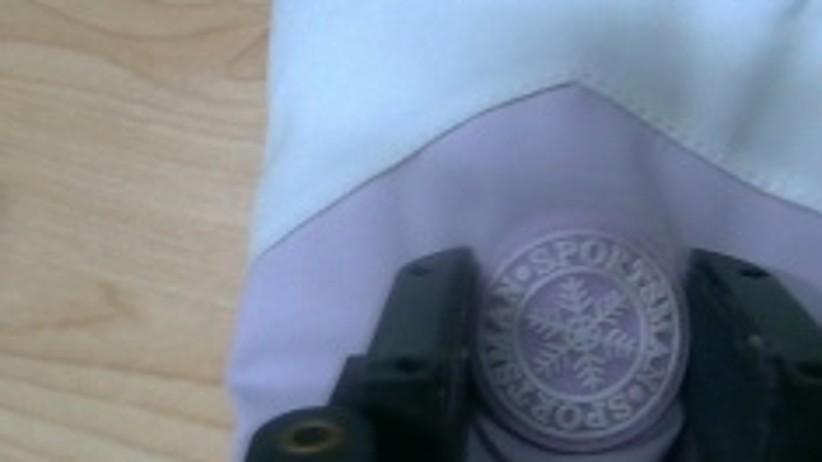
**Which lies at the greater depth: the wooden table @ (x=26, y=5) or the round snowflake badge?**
The wooden table is further away.

